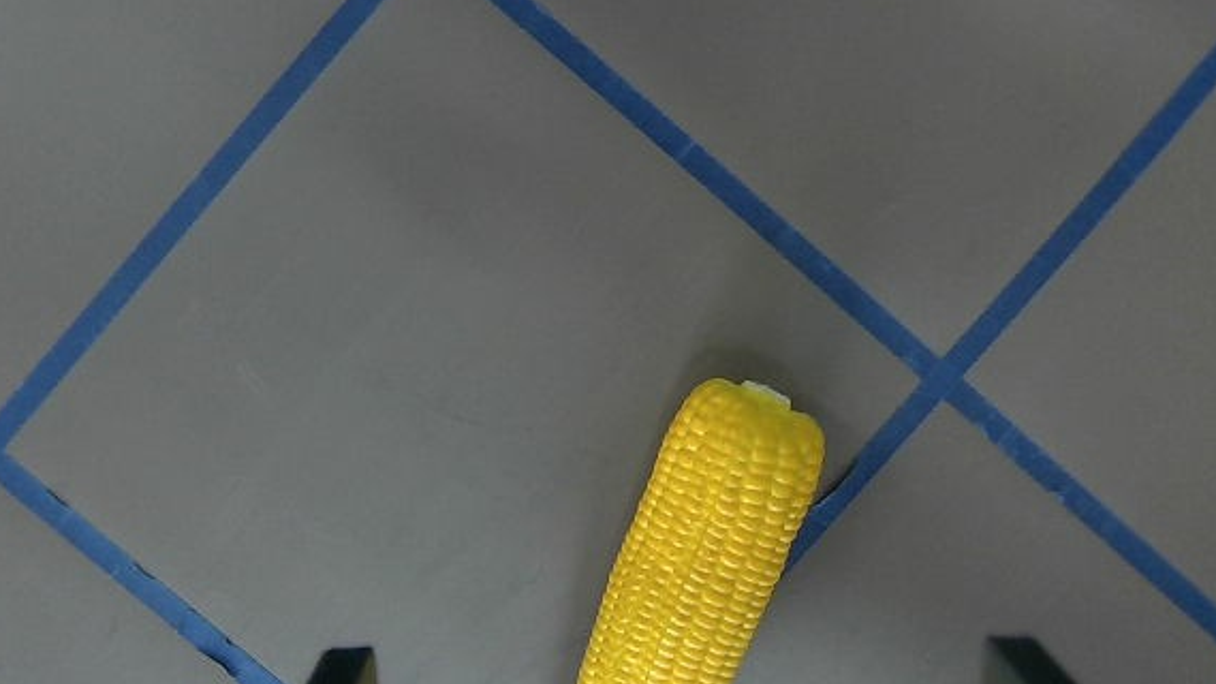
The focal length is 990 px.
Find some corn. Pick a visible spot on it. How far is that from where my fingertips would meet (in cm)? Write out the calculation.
Where the fingertips would meet: at (669, 666), depth ≈ 16.0 cm
Corn: at (738, 469), depth ≈ 30.2 cm
Forward = object depth − fingertip depth = 30.2 − 16.0 = 14.2 cm
Right of the fingertips ≈ 3.1 cm
Down from the fingertips ≈ -0.9 cm
Distance = √(forward² + right² + down²) = √(14.2² + 3.1² + (-0.9)²) = 14.6 cm
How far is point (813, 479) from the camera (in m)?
0.311
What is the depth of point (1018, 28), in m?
0.342
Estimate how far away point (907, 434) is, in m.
0.350
